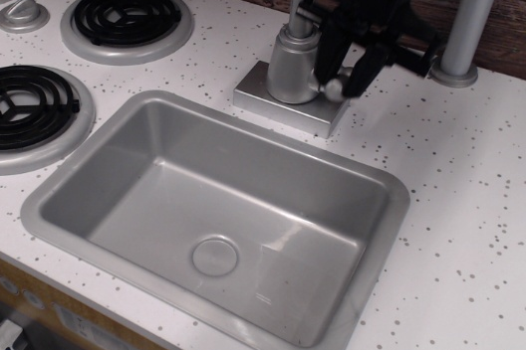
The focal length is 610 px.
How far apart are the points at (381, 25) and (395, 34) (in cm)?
1.8
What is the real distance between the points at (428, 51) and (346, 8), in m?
0.064
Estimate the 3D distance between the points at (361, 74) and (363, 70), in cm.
0.4
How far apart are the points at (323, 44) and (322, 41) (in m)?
0.002
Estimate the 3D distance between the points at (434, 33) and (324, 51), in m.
0.074
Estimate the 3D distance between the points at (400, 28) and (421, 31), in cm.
1.5
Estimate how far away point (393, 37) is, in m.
0.406
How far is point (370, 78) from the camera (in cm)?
42.1
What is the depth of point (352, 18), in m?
0.427
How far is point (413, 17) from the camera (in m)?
0.407
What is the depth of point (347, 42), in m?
0.441
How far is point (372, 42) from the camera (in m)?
0.415
